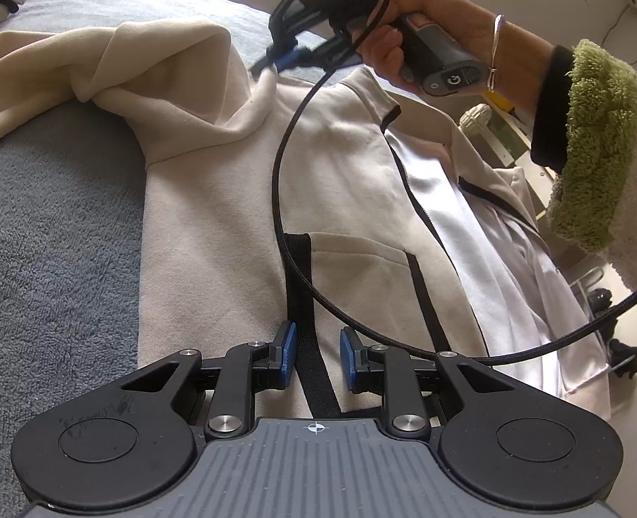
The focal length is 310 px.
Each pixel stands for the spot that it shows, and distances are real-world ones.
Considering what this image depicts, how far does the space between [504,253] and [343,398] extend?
13.93 inches

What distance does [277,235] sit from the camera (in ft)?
0.585

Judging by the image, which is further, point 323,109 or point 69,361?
point 323,109

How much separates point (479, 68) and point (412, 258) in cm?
15.4

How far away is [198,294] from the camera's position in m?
0.133

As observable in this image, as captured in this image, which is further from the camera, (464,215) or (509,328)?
(464,215)

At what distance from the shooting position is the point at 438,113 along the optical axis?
1.272 ft

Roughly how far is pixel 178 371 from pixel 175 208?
3.58 inches

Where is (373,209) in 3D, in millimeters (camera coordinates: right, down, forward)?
(45, -40, 253)

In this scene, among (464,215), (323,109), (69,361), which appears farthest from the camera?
(464,215)

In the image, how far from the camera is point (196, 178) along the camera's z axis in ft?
0.527

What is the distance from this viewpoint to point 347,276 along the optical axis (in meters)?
0.195

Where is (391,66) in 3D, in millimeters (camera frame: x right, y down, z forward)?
(48, -127, 174)

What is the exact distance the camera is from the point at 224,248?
0.154 m

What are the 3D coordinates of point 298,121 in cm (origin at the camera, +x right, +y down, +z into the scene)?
(-1.7, -12.0, 25.6)

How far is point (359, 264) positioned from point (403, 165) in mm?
208

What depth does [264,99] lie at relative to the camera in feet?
0.738

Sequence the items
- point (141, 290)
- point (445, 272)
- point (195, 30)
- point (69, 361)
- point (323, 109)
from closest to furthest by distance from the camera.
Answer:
point (69, 361) → point (141, 290) → point (195, 30) → point (445, 272) → point (323, 109)

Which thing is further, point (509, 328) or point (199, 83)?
point (509, 328)

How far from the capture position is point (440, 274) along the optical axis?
24.8 centimetres

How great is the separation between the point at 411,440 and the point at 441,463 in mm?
10

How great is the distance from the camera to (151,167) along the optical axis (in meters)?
0.151

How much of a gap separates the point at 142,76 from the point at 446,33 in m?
0.197
